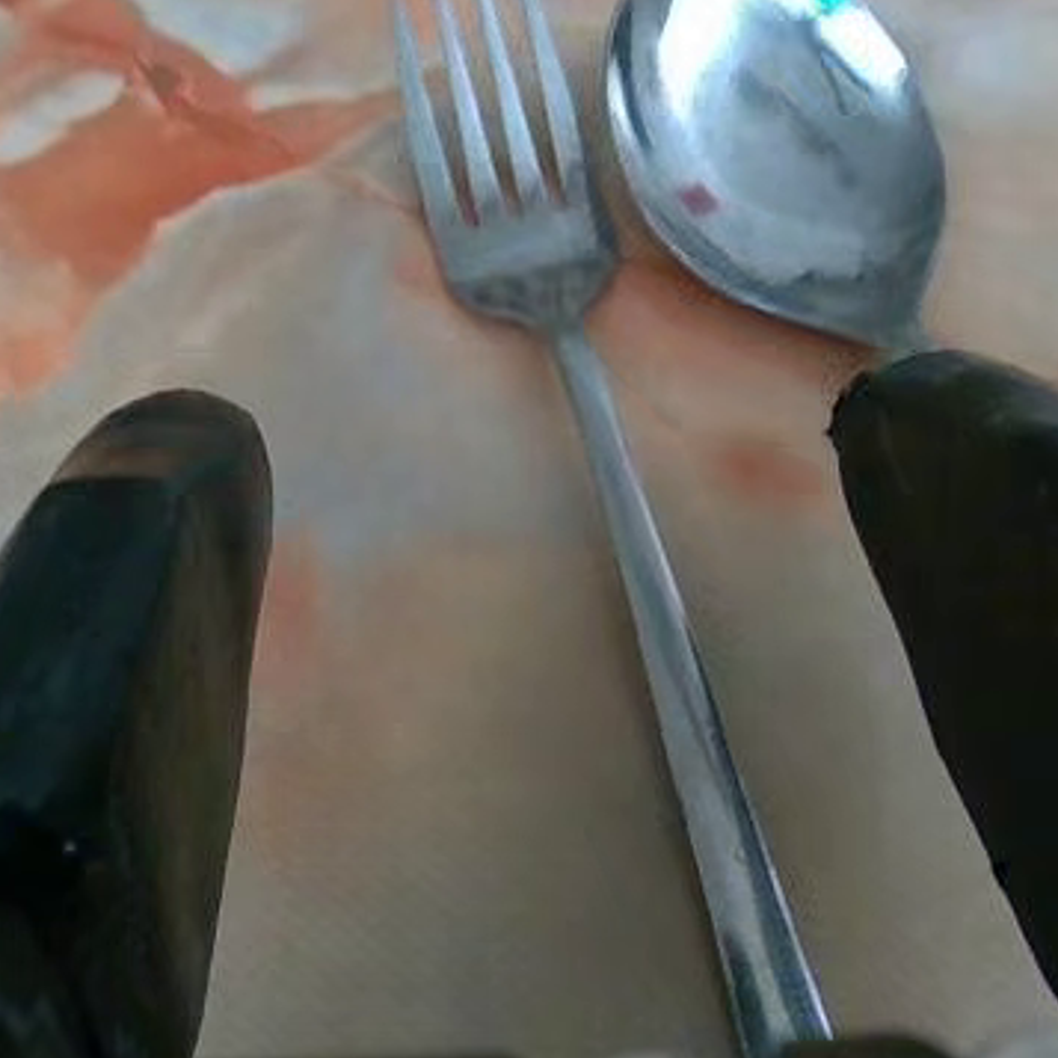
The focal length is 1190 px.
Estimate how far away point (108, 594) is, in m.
0.066
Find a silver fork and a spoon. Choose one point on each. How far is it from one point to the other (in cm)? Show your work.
Silver fork: at (526, 256), depth: about 15.2 cm
Spoon: at (774, 140), depth: about 13.8 cm
Difference across the image: about 3.1 cm
Depth difference = 15.2 - 13.8 = 1.4 cm
Distance = sqrt(difference across the image^2 + depth difference^2) = sqrt(3.1^2 + 1.4^2) = 3.4 cm
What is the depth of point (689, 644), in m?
0.121
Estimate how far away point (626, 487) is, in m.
0.132
